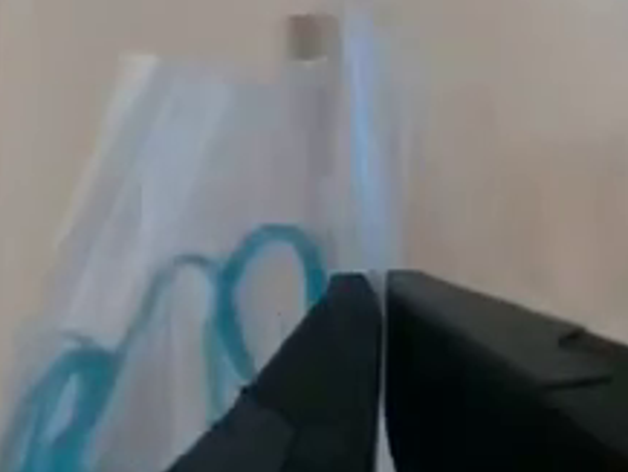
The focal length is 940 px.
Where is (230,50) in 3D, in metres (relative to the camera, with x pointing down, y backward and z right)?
(-0.056, -0.280, -0.026)

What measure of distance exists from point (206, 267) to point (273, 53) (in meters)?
0.070

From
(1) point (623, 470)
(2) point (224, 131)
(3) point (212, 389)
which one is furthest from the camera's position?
(2) point (224, 131)

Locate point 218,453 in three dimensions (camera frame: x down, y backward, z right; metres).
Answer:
(0.015, -0.067, -0.007)

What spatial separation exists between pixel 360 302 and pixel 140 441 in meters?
0.155

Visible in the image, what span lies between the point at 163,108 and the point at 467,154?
89 mm

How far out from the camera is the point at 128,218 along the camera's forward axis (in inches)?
10.25

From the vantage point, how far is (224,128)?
0.269 meters

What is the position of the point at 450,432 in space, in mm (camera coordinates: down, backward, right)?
(14, -70, 10)

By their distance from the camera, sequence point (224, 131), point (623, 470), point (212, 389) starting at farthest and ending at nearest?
point (224, 131)
point (212, 389)
point (623, 470)

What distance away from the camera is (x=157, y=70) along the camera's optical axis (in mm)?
279

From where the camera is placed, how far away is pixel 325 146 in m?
0.265

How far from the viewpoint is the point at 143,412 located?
24.0 centimetres

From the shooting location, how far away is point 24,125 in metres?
0.275

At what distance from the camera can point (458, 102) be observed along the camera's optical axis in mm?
267

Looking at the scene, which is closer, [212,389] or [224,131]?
[212,389]

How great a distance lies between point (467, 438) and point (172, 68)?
0.226 meters

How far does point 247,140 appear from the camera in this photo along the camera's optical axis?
0.267m

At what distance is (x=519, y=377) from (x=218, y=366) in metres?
0.178

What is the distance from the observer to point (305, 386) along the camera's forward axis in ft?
0.253
